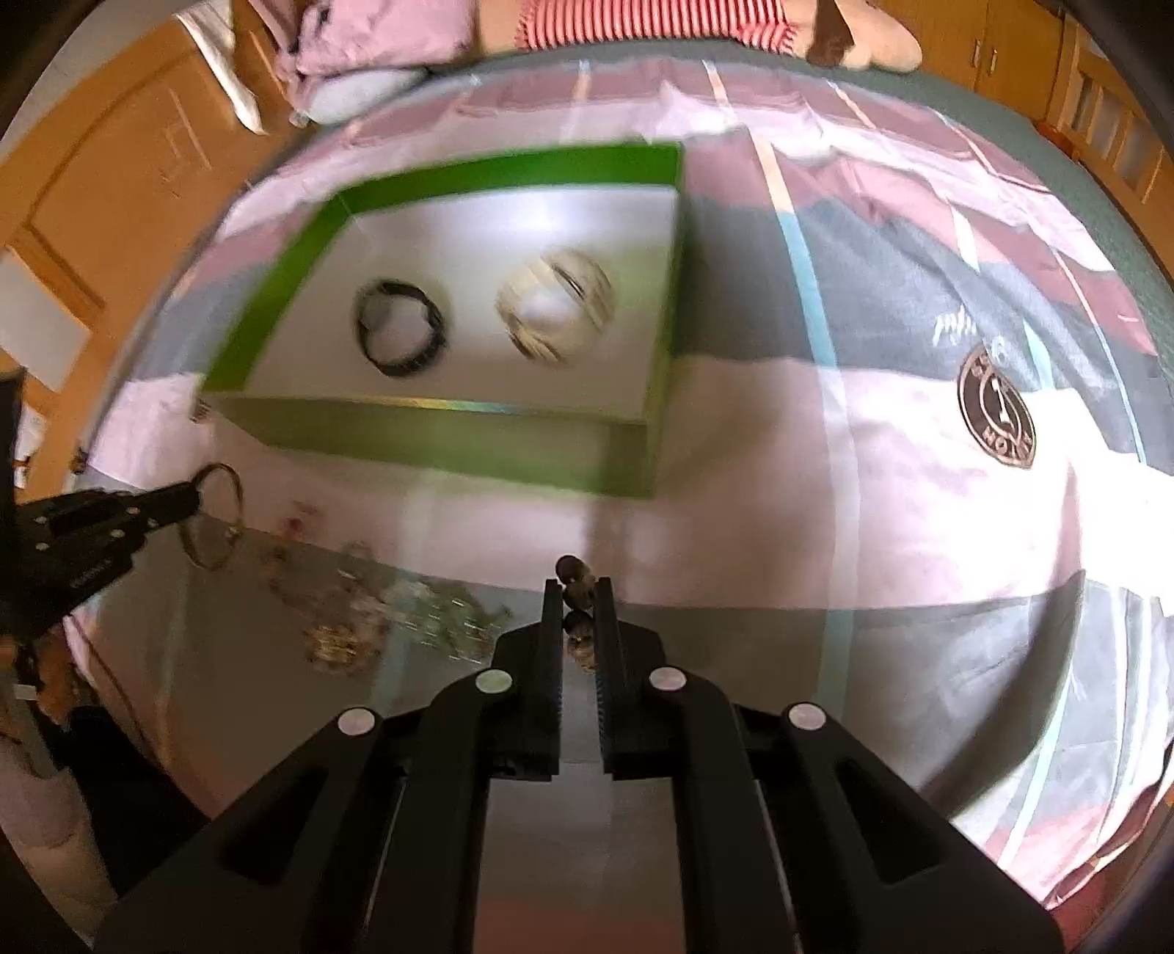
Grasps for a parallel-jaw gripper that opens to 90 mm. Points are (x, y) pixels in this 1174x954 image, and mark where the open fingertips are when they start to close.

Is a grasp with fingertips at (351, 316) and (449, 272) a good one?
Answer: No

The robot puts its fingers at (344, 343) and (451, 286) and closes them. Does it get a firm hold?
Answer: Yes

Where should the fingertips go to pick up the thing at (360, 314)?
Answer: [[358, 374], [442, 294]]

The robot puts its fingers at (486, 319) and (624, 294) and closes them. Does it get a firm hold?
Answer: Yes

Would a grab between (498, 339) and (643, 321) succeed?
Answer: No

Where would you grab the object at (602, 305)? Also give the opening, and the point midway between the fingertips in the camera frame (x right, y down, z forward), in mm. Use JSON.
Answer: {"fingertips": [[486, 332], [626, 291]], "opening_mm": 86, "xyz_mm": [-14, -98, 251]}

